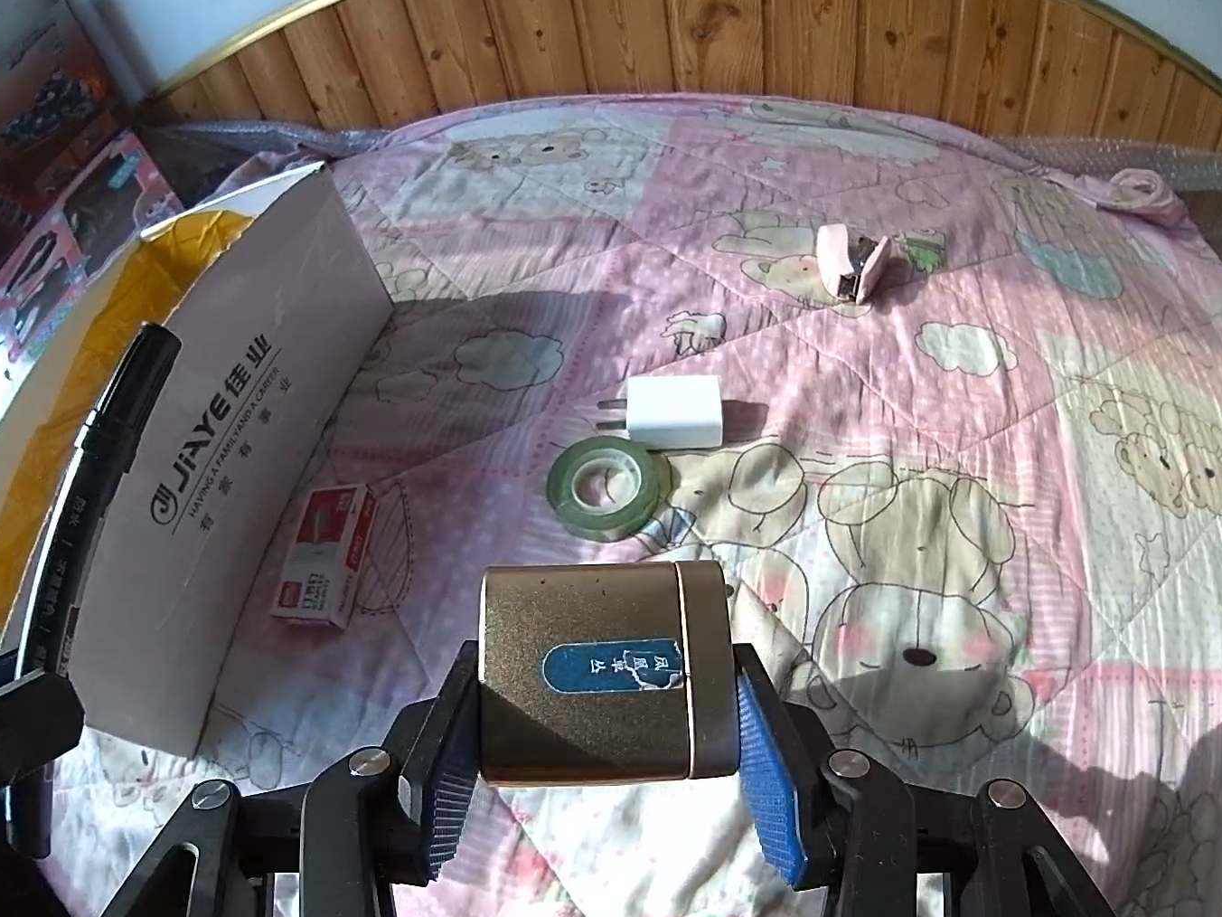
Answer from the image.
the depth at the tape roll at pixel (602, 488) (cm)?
24.9 cm

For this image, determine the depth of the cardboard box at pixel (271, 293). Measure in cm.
23.2 cm

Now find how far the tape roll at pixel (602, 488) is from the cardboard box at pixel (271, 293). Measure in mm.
197 mm

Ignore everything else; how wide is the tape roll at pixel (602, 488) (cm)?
4.9 cm

